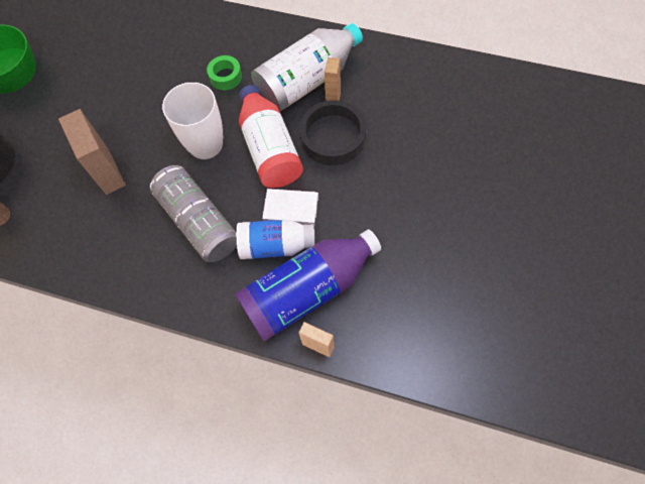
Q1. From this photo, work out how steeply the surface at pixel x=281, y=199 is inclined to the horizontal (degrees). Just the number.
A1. 0

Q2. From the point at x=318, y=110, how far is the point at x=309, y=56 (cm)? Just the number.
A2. 7.3

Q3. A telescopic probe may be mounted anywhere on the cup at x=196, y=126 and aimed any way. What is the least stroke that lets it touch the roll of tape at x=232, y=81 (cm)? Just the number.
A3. 6.8

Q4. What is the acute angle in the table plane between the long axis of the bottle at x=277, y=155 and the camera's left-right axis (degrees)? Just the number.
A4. 69

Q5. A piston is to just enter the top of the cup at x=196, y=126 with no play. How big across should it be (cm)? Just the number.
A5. 6.5

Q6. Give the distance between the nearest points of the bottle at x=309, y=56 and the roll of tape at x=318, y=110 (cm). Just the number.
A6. 2.3

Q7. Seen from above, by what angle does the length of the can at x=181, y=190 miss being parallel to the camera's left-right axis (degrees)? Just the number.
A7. 51

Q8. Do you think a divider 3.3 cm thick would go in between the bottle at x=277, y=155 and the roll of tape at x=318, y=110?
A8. no

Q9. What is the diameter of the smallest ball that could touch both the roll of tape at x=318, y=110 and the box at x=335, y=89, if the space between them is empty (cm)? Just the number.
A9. 0.6

